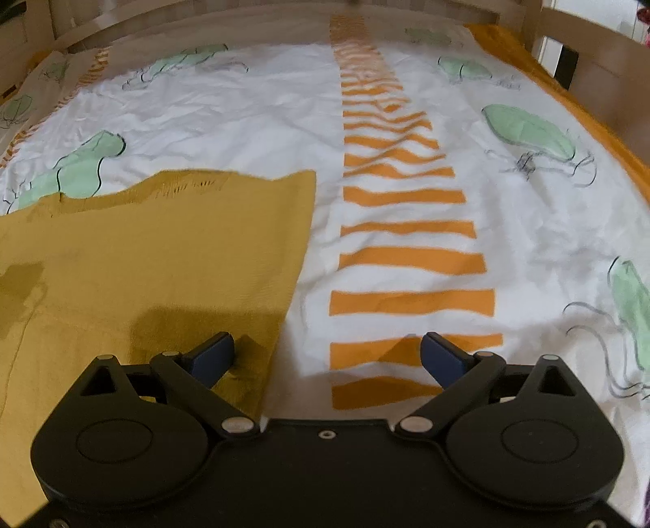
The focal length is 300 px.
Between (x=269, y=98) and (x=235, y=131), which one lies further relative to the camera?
(x=269, y=98)

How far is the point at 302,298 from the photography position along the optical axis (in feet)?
0.57

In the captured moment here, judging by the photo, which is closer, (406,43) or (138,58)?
(406,43)

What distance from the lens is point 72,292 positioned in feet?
0.53

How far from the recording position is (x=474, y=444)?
0.153 ft

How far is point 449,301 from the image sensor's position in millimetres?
166

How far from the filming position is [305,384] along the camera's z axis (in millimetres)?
143

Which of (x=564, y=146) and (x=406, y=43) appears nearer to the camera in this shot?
(x=564, y=146)

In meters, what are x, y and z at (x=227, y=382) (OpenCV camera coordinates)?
(-0.050, 0.058, 0.136)

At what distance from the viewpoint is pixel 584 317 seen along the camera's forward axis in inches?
5.65

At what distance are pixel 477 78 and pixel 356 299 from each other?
0.51m

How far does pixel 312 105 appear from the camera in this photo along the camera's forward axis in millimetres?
323

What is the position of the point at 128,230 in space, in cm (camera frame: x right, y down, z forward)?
(-15.8, -2.8, 20.0)

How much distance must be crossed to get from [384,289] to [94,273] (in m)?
0.20

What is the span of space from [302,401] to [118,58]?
1.16 metres

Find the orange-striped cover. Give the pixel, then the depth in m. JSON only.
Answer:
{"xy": [406, 260], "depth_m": 0.188}

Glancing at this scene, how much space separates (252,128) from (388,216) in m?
0.18

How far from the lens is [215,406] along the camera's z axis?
0.06m
